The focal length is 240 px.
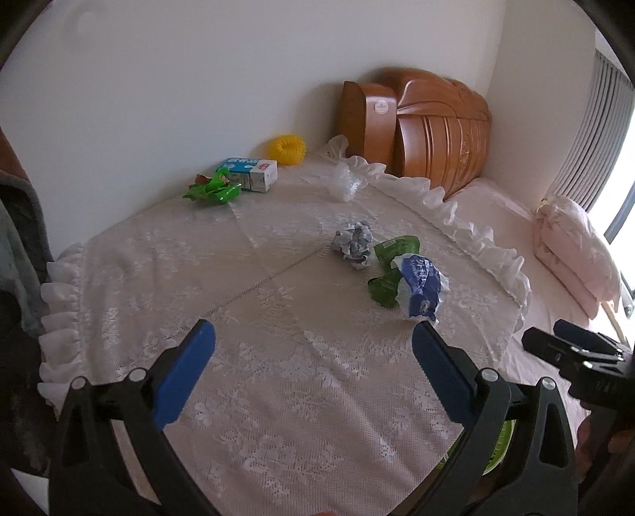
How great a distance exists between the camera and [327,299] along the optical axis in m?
0.287

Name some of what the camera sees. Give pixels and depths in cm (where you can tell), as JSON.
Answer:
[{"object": "white lace cloth", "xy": [278, 357]}, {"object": "small carton", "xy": [252, 173], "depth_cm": 40.8}, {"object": "yellow ring", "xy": [287, 150]}, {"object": "green wrapper", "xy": [389, 255]}, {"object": "crumpled silver paper ball", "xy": [353, 240], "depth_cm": 29.6}]

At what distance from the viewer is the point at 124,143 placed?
295 millimetres

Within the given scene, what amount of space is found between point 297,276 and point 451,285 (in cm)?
22.0

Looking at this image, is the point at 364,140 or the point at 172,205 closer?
the point at 172,205

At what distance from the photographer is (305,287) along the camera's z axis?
0.296m

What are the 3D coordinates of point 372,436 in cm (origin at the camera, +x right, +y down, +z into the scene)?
(5.7, 17.0, 18.5)

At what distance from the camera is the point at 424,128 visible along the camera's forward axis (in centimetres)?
63.1

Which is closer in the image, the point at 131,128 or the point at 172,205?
the point at 131,128

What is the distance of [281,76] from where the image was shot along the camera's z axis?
1.324 ft

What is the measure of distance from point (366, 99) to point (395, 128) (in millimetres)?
148

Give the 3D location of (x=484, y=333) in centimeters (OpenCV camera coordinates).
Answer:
(23.2, 10.0, 26.2)

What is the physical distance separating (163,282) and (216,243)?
9.7 cm

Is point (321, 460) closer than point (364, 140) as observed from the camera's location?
Yes

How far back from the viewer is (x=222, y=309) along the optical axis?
0.265 m

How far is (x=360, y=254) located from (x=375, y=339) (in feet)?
0.348

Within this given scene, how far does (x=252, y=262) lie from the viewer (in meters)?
0.316

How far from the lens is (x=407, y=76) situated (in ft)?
1.642
